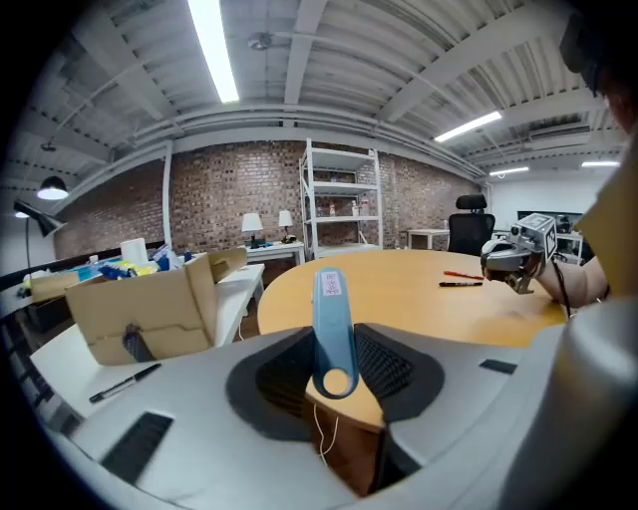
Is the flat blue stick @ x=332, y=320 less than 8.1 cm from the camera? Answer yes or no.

no

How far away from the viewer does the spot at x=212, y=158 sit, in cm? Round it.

167 cm

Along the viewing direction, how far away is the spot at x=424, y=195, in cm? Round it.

309 cm

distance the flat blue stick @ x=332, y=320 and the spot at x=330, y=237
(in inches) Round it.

92 in

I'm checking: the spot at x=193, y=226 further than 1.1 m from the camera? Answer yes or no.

yes

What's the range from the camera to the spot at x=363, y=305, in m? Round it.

0.34 m

